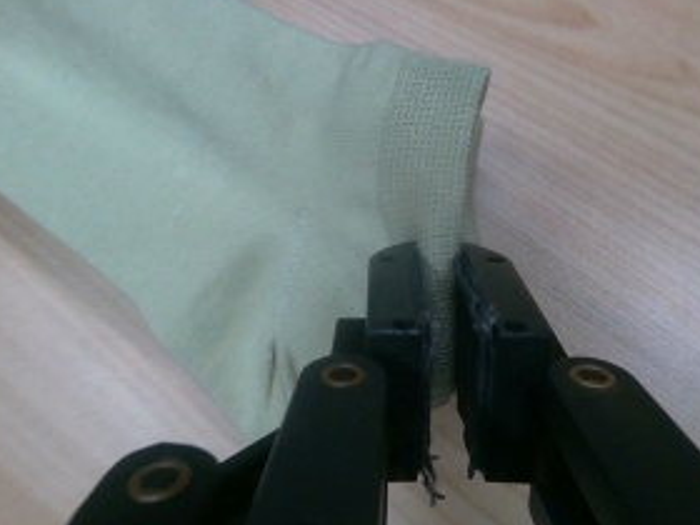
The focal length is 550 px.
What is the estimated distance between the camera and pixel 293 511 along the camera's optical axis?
0.170ft

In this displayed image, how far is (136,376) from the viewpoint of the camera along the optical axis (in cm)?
16.2

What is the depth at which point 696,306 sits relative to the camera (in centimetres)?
14.9

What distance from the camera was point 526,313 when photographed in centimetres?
7.8

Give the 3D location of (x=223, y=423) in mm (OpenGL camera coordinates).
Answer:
(-35, -45, -152)

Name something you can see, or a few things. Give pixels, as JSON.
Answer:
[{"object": "coarser mesh cuff band", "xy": [428, 143]}]

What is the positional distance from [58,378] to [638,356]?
16.8 centimetres

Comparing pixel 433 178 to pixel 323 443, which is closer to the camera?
pixel 323 443

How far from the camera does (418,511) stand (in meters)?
0.144

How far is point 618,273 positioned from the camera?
0.504ft

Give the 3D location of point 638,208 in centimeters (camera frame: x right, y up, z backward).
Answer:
(8.7, 1.6, -15.8)

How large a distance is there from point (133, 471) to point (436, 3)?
0.173m

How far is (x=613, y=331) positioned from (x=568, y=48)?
0.302ft

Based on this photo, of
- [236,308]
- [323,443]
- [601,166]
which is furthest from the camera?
[601,166]

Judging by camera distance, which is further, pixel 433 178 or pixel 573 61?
pixel 573 61

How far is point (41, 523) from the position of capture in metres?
0.154

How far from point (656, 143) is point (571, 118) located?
1.05 inches

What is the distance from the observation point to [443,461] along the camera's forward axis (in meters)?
0.146
